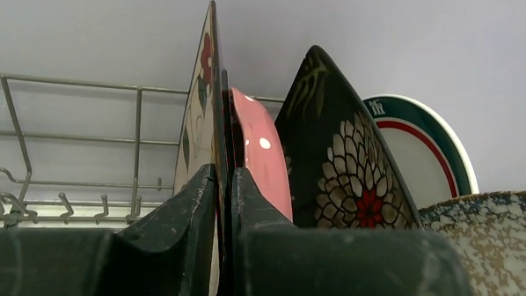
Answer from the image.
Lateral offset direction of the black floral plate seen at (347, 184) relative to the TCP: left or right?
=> right
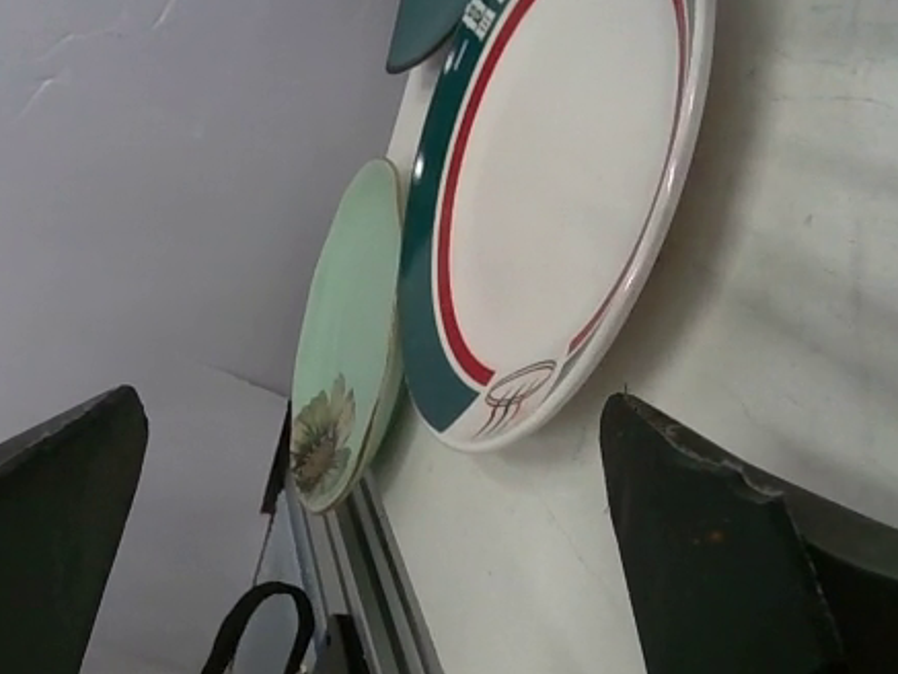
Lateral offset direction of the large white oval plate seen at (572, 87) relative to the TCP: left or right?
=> right
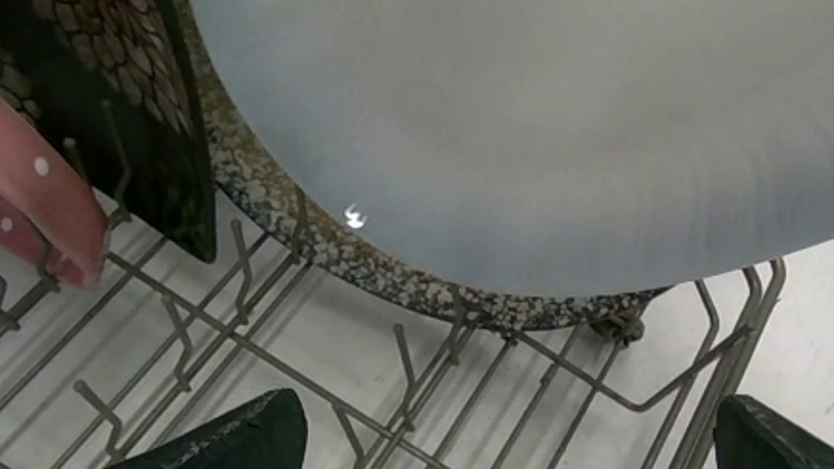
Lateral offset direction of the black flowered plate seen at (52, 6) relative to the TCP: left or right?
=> left
